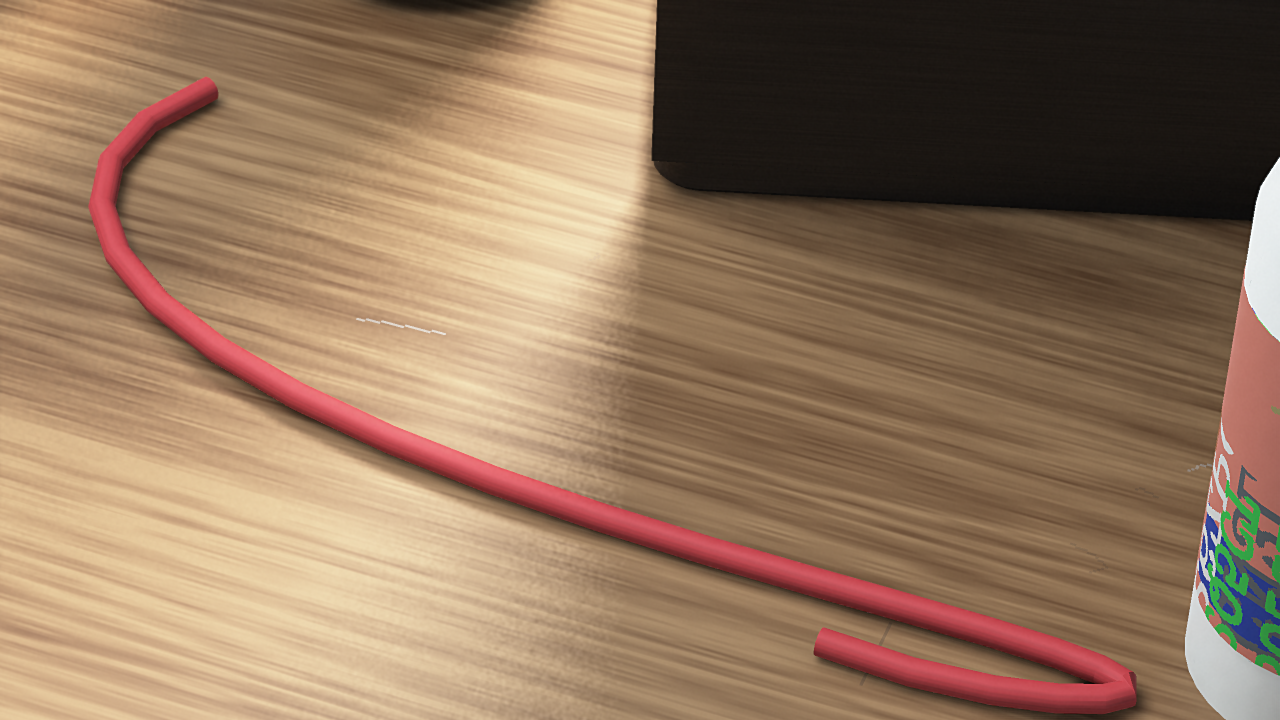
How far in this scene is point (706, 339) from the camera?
70.8cm

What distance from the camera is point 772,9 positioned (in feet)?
2.308

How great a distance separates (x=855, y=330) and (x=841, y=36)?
0.167 ft

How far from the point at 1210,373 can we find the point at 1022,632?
3.11 inches

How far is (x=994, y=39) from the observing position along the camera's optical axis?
2.315 ft

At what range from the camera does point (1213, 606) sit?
63.4 centimetres

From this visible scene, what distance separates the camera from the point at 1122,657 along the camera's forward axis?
25.67 inches

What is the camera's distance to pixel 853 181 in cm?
73.3

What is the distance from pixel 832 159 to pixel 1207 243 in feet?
0.226

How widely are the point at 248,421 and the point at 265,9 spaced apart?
117 millimetres

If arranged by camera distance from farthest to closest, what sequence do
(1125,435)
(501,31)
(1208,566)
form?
(501,31) > (1125,435) > (1208,566)

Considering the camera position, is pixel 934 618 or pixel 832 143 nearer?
pixel 934 618

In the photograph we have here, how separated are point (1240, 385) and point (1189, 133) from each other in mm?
119

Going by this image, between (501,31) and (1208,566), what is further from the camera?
(501,31)

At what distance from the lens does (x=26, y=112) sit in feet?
2.463

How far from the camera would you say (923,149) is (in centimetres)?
72.6

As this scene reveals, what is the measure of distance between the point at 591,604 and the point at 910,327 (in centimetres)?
8.9

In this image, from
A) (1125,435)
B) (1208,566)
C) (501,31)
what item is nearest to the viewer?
(1208,566)

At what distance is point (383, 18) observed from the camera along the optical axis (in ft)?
2.546

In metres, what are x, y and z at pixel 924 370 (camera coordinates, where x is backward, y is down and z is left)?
(-0.703, 0.002, -0.049)

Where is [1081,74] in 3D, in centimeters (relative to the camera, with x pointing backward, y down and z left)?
(-71.1, -4.9, -7.7)

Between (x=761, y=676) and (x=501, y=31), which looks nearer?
(x=761, y=676)

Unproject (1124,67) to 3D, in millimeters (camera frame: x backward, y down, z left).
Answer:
(-709, -51, -84)
